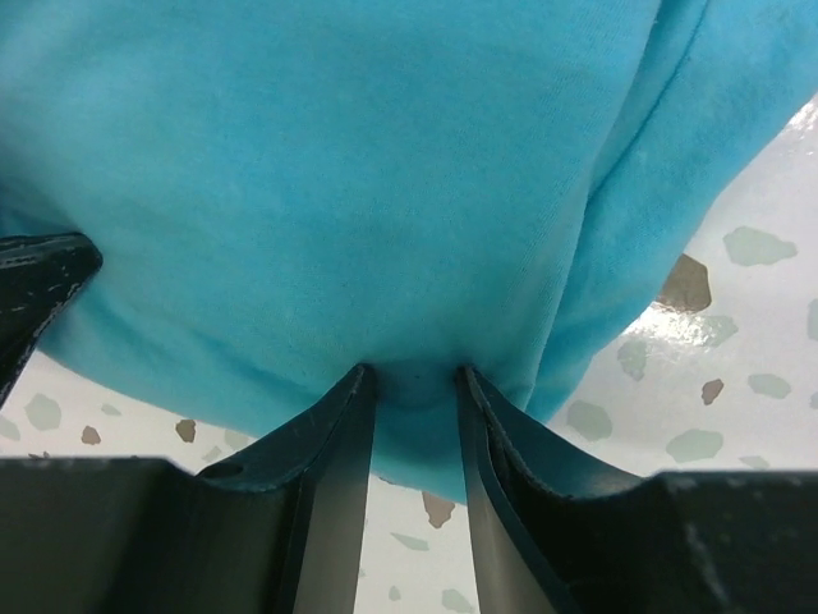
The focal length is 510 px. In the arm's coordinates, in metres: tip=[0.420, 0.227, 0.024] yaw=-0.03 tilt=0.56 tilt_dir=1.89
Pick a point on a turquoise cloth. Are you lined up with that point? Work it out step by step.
Turquoise cloth: at (418, 188)
Spot straight below the gripper: (414, 375)
Error right in the image ≈ 0.004 m
Error up in the image ≈ 0.055 m
Image right, in the arm's axes = (cos(yaw), sin(yaw)) = (cos(-0.03), sin(-0.03)) = (1.000, -0.030)
Image up, in the arm's axes = (-sin(yaw), cos(yaw)) = (0.030, 1.000)
Move = error right * image right + error up * image up = 0.004 * (1.000, -0.030) + 0.055 * (0.030, 1.000) = (0.006, 0.055) m
Target = tip + move = (0.420, 0.227) + (0.006, 0.055) = (0.426, 0.282) m
Distance to move = sqrt(0.006^2 + 0.055^2) = 0.055 m
Lined up (within 0.02 m)? 0.055 >= 0.02, so no
